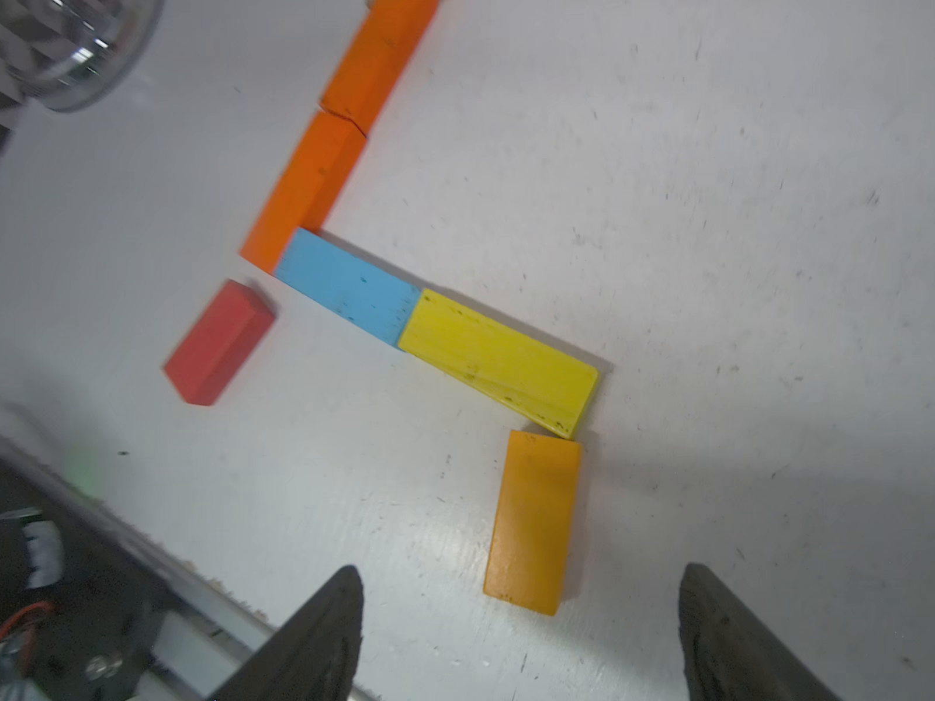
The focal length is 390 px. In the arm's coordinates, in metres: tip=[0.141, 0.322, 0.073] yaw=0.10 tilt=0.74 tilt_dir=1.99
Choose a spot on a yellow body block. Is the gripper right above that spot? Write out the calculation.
Yellow body block: at (498, 361)
Going straight down, the gripper lands at: (548, 547)
Error right in the picture ~ -0.019 m
Error up in the picture ~ 0.066 m
Picture right, in the arm's axes = (cos(yaw), sin(yaw)) = (cos(0.10), sin(0.10)) = (0.995, 0.100)
Picture up, in the arm's axes = (-sin(yaw), cos(yaw)) = (-0.100, 0.995)
Move = error right * picture right + error up * picture up = -0.019 * (0.995, 0.100) + 0.066 * (-0.100, 0.995) = (-0.026, 0.064) m
New position = tip + move = (0.141, 0.322) + (-0.026, 0.064) = (0.115, 0.386) m
Distance to move = sqrt((-0.026)**2 + 0.064**2) = 0.069 m
Lined up (within 0.02 m)? 0.069 >= 0.02, so no
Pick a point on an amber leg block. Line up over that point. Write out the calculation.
Amber leg block: at (534, 521)
Going straight down, the gripper lands at: (548, 547)
Error right in the picture ~ -0.005 m
Error up in the picture ~ 0.009 m
Picture right, in the arm's axes = (cos(yaw), sin(yaw)) = (cos(0.10), sin(0.10)) = (0.995, 0.100)
Picture up, in the arm's axes = (-sin(yaw), cos(yaw)) = (-0.100, 0.995)
Move = error right * picture right + error up * picture up = -0.005 * (0.995, 0.100) + 0.009 * (-0.100, 0.995) = (-0.006, 0.008) m
New position = tip + move = (0.141, 0.322) + (-0.006, 0.008) = (0.135, 0.330) m
Distance to move = sqrt((-0.006)**2 + 0.008**2) = 0.010 m
Already lined up (within 0.02 m)? 0.010 < 0.02, so yes
